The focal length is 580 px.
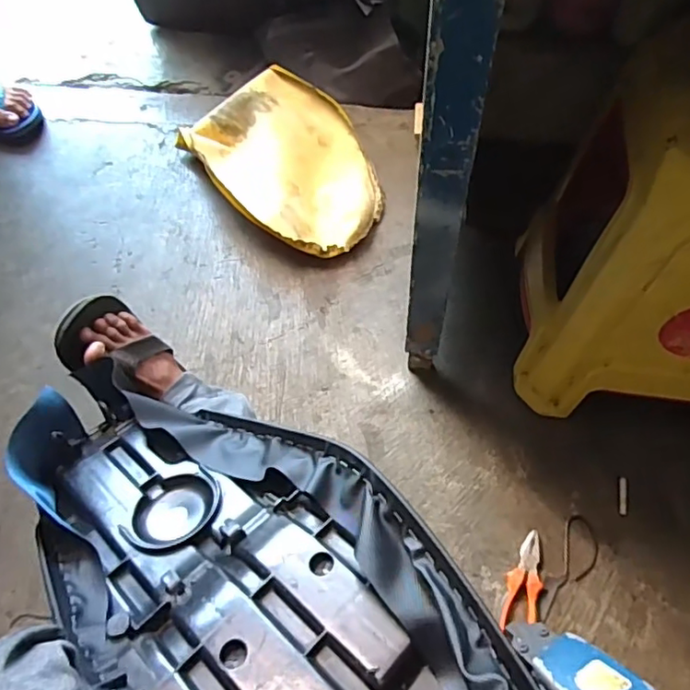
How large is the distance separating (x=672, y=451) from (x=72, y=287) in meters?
1.032

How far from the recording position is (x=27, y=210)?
3.841 ft

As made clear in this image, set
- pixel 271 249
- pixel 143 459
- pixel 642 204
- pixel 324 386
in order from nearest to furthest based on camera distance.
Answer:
pixel 642 204 < pixel 143 459 < pixel 324 386 < pixel 271 249

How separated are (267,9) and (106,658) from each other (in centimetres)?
149.0

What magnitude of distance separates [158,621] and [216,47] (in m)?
1.483

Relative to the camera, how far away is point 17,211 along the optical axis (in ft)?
3.842

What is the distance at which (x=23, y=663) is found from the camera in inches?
15.43

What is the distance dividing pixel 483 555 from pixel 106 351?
23.04 inches

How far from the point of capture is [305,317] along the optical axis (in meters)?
1.015

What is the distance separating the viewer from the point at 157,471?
26.95 inches

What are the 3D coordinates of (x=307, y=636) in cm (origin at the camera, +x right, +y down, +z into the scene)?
(-3.0, 23.6, 48.9)

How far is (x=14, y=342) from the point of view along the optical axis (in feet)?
3.336

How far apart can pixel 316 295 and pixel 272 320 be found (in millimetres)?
90

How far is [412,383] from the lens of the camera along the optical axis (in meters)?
0.951

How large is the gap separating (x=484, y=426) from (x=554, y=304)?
227 mm

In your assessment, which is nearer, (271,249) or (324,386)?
(324,386)

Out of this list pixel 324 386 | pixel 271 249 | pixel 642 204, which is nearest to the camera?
pixel 642 204

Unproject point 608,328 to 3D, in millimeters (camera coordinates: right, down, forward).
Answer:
(325, -21, 706)

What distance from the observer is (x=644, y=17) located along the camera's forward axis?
0.731 m

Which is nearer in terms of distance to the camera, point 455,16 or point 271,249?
point 455,16

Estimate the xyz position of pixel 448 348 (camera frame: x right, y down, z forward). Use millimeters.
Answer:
(170, 5, 954)

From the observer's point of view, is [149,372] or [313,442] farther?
[149,372]

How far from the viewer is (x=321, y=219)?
42.13 inches
